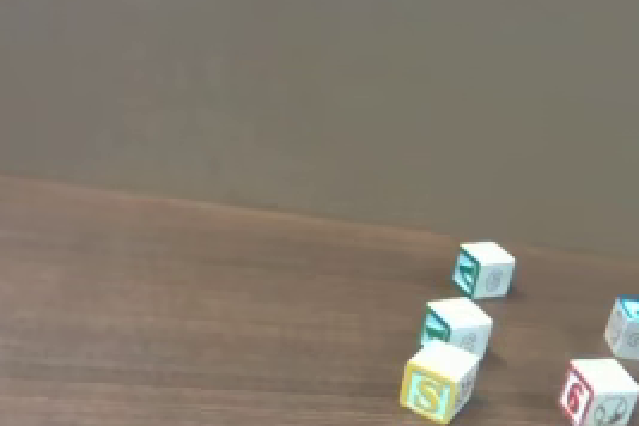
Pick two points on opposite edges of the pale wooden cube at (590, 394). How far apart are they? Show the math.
Actual span: about 4.1 cm
Edge pixels: (561, 394), (637, 394)
Span in the image = 637 - 561 = 76 px
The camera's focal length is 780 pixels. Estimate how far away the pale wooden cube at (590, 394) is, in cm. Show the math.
Distance = focal length * actual span / span in the image = 780 * 4.1 / 76 = 42.1 cm
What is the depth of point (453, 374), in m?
0.401
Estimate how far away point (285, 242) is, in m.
0.559
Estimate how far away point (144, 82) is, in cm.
55.4
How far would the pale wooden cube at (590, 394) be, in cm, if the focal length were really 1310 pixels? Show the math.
Distance = focal length * actual span / span in the image = 1310 * 4.1 / 76 = 70.7 cm
